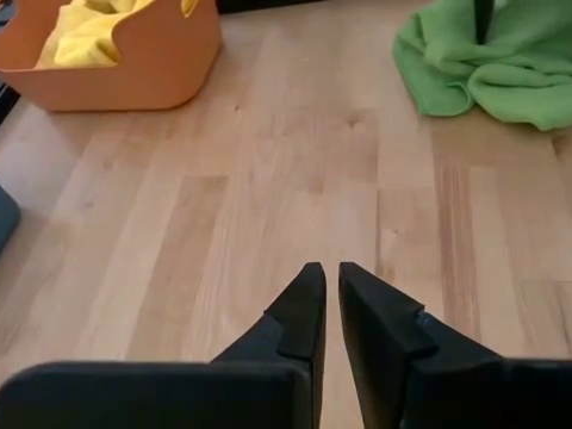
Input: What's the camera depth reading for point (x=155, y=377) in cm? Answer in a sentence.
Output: The camera depth at point (x=155, y=377) is 3.5 centimeters.
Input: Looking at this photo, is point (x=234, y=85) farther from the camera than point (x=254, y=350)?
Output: Yes.
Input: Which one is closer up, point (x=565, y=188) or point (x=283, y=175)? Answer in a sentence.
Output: Comparing point (x=565, y=188) with point (x=283, y=175), the nearer to the camera is point (x=565, y=188).
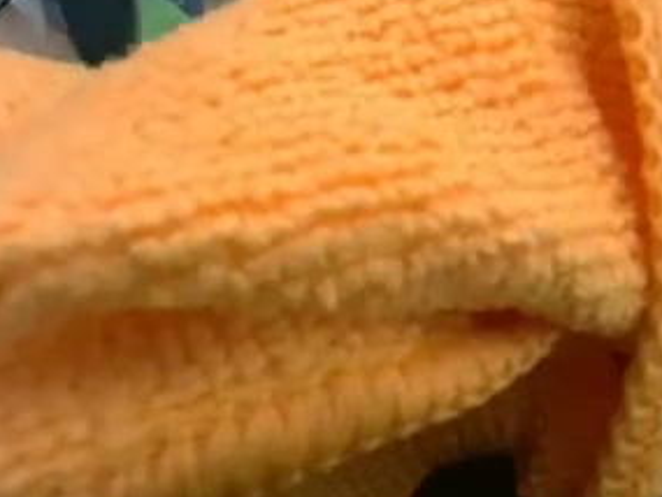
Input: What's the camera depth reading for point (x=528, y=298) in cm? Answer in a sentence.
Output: The camera depth at point (x=528, y=298) is 6.8 centimeters.
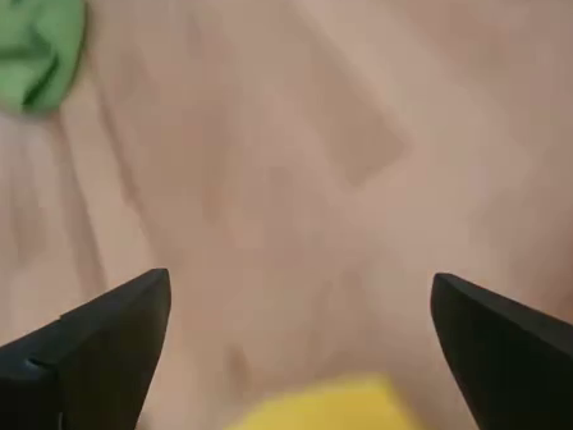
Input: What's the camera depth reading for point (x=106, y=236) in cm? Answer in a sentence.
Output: The camera depth at point (x=106, y=236) is 32.1 centimeters.
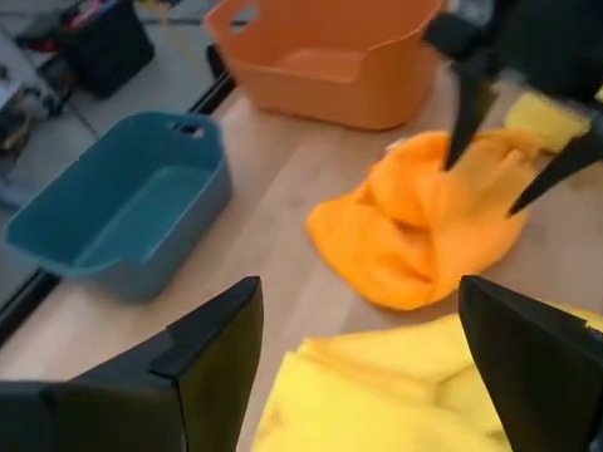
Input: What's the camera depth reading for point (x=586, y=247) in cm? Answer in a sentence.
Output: The camera depth at point (x=586, y=247) is 33.1 centimeters.
